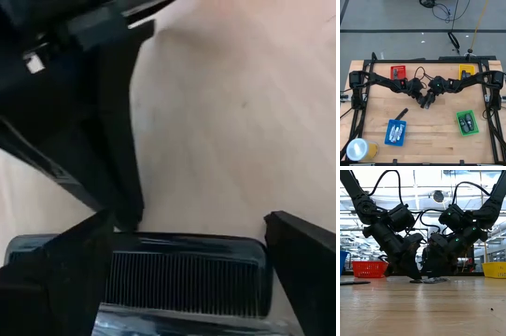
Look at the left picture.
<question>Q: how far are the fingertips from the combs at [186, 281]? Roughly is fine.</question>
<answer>The combs at [186, 281] is 2 centimeters away.</answer>
